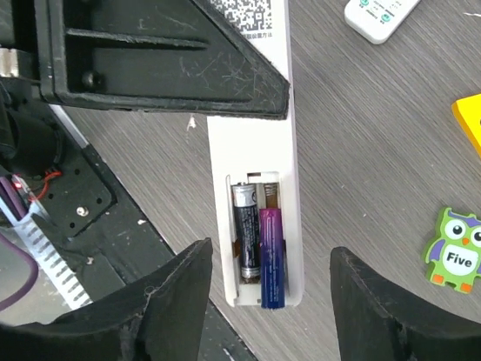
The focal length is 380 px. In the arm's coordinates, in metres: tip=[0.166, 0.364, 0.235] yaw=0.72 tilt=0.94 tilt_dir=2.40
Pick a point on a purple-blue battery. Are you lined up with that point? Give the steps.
Purple-blue battery: at (270, 217)
Going straight down, the gripper lands at: (273, 250)
Error right in the image ≈ -0.001 m
Error up in the image ≈ 0.014 m
Image right, in the arm's axes = (cos(yaw), sin(yaw)) = (cos(0.72), sin(0.72)) = (0.752, 0.659)
Image up, in the arm's axes = (-sin(yaw), cos(yaw)) = (-0.659, 0.752)
Move = error right × image right + error up × image up = -0.001 × (0.752, 0.659) + 0.014 × (-0.659, 0.752) = (-0.010, 0.010) m
New position = tip + move = (0.166, 0.364) + (-0.010, 0.010) = (0.156, 0.374) m
Length of the move = √((-0.010)² + 0.010²) = 0.014 m
Lined up (within 0.02 m)? 0.014 < 0.02, so yes
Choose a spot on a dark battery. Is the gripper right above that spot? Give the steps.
Dark battery: at (243, 190)
Going straight down, the gripper lands at: (273, 250)
Error right in the image ≈ -0.013 m
Error up in the image ≈ 0.026 m
Image right, in the arm's axes = (cos(yaw), sin(yaw)) = (cos(0.72), sin(0.72)) = (0.752, 0.659)
Image up, in the arm's axes = (-sin(yaw), cos(yaw)) = (-0.659, 0.752)
Move = error right × image right + error up × image up = -0.013 × (0.752, 0.659) + 0.026 × (-0.659, 0.752) = (-0.027, 0.011) m
New position = tip + move = (0.166, 0.364) + (-0.027, 0.011) = (0.139, 0.375) m
Length of the move = √((-0.027)² + 0.011²) = 0.029 m
Lined up (within 0.02 m)? 0.029 ≥ 0.02, so no
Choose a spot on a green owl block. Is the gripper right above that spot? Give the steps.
Green owl block: at (457, 258)
Going straight down, the gripper lands at: (273, 250)
Error right in the image ≈ 0.134 m
Error up in the image ≈ -0.017 m
Image right, in the arm's axes = (cos(yaw), sin(yaw)) = (cos(0.72), sin(0.72)) = (0.752, 0.659)
Image up, in the arm's axes = (-sin(yaw), cos(yaw)) = (-0.659, 0.752)
Move = error right × image right + error up × image up = 0.134 × (0.752, 0.659) + (-0.017) × (-0.659, 0.752) = (0.112, 0.076) m
New position = tip + move = (0.166, 0.364) + (0.112, 0.076) = (0.278, 0.440) m
Length of the move = √(0.112² + 0.076²) = 0.135 m
Lined up (within 0.02 m)? 0.135 ≥ 0.02, so no
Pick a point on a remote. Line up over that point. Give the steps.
Remote: at (384, 17)
Going straight down, the gripper lands at: (273, 250)
Error right in the image ≈ 0.071 m
Error up in the image ≈ 0.201 m
Image right, in the arm's axes = (cos(yaw), sin(yaw)) = (cos(0.72), sin(0.72)) = (0.752, 0.659)
Image up, in the arm's axes = (-sin(yaw), cos(yaw)) = (-0.659, 0.752)
Move = error right × image right + error up × image up = 0.071 × (0.752, 0.659) + 0.201 × (-0.659, 0.752) = (-0.079, 0.198) m
New position = tip + move = (0.166, 0.364) + (-0.079, 0.198) = (0.087, 0.562) m
Length of the move = √((-0.079)² + 0.198²) = 0.213 m
Lined up to begin with (within 0.02 m)? 0.213 ≥ 0.02, so no
